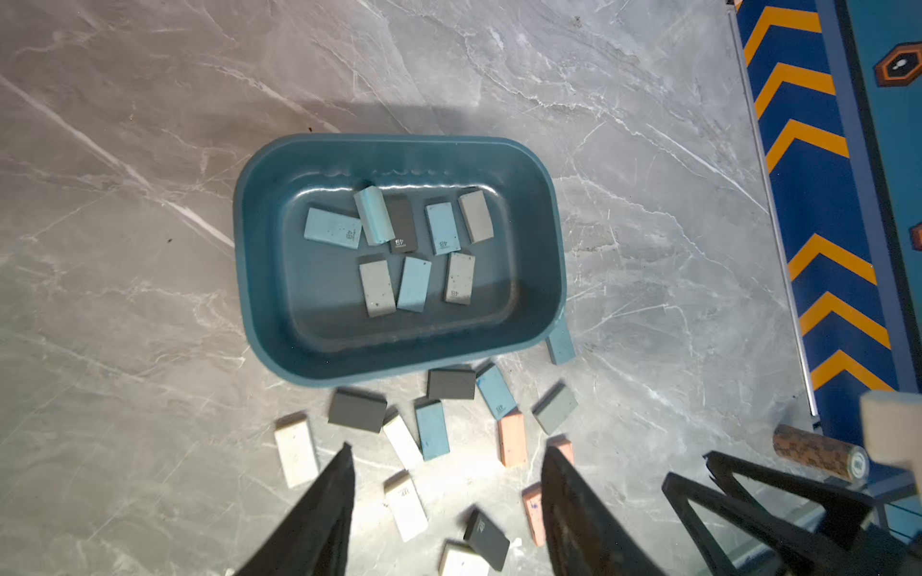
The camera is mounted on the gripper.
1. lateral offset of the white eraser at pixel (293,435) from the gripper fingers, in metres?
left: 0.127 m
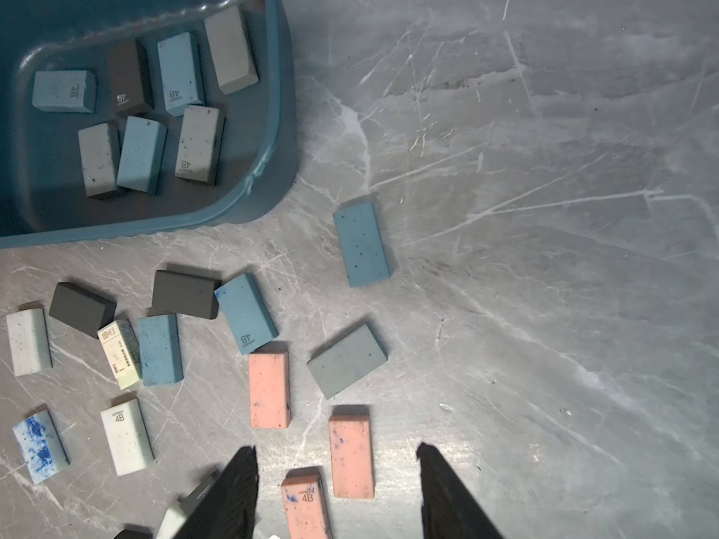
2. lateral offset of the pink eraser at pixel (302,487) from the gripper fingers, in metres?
left: 0.024 m
